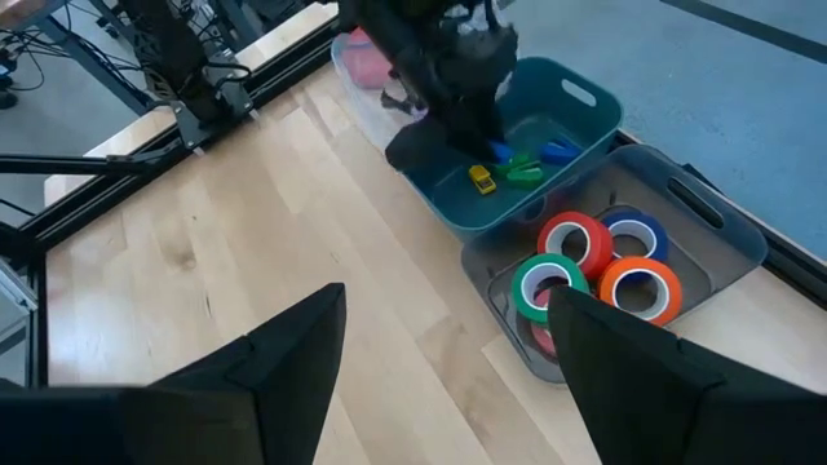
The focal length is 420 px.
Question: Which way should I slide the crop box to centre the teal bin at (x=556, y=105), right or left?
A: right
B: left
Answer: A

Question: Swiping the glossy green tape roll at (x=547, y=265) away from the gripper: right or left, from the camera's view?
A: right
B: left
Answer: A

